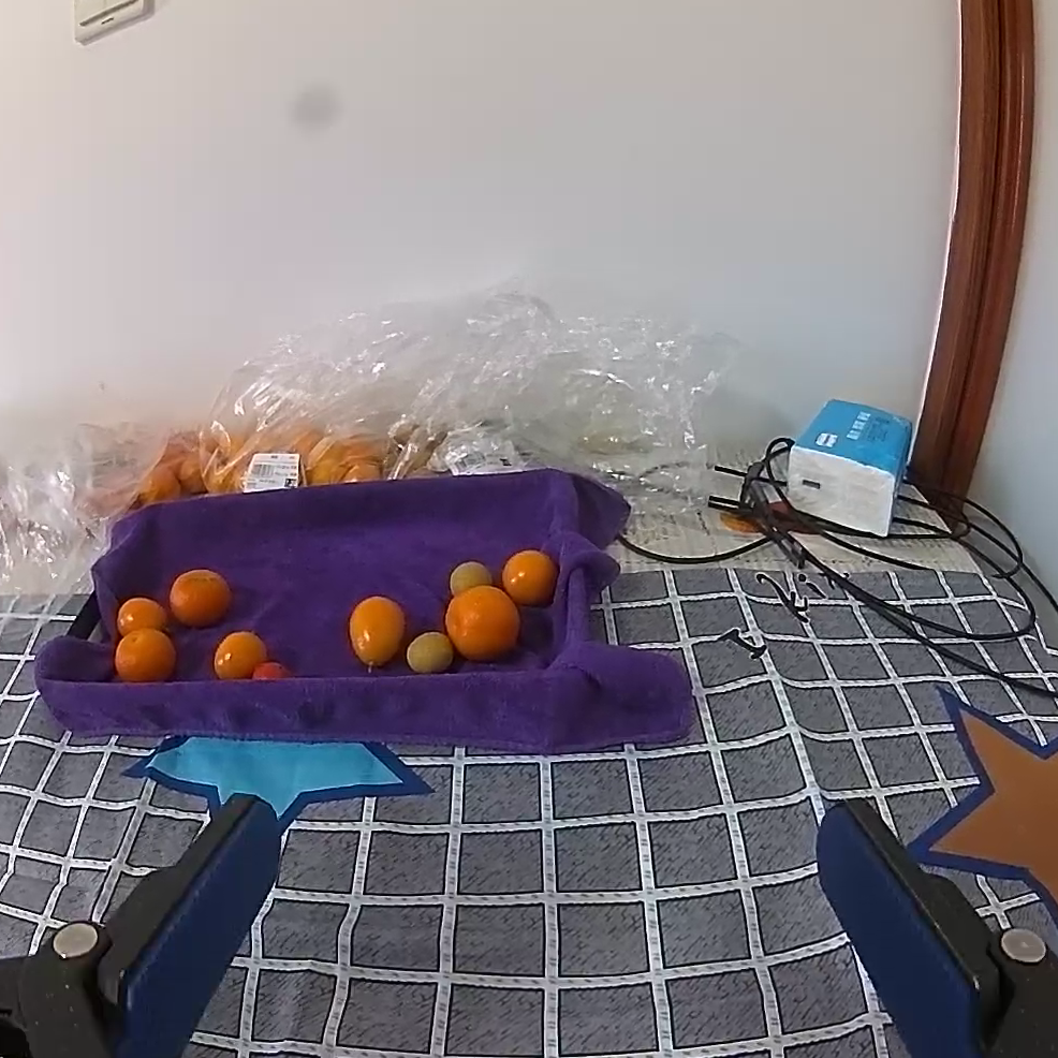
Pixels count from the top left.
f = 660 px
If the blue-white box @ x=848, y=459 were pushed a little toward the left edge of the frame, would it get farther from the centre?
No
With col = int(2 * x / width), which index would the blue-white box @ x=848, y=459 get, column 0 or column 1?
Column 1
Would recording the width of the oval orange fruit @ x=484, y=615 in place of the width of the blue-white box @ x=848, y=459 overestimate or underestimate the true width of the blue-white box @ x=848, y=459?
Underestimate
